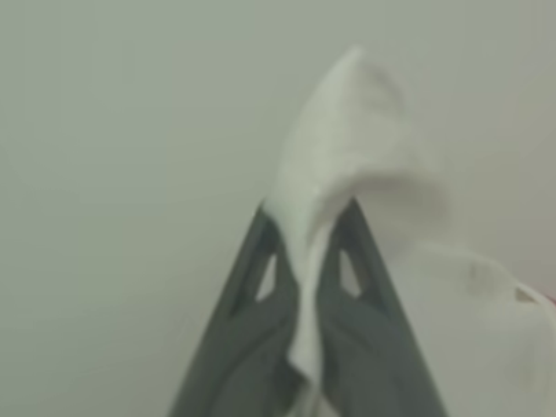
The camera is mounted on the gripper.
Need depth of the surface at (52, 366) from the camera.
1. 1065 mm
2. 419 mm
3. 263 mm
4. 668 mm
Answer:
3
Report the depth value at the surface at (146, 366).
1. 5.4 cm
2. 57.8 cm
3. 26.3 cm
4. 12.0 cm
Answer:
3
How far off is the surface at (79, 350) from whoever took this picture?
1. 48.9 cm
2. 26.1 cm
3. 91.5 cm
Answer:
2
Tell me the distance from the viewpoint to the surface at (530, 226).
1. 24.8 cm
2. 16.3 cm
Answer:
1
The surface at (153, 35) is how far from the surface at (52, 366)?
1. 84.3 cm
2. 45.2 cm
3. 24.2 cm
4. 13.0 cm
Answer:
4
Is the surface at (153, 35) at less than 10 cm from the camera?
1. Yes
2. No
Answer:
2
